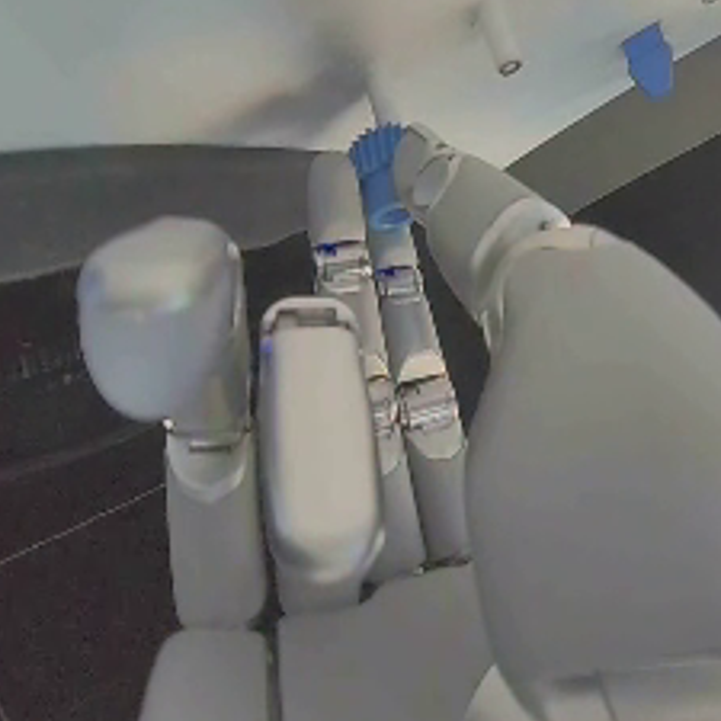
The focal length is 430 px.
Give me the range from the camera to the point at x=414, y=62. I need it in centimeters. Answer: about 12.9 cm
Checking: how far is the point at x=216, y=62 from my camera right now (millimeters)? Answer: about 101 mm
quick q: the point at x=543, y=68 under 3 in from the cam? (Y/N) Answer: N
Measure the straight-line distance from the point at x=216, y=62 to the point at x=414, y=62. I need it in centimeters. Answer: about 6.5 cm
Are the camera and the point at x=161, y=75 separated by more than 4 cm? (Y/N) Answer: Y
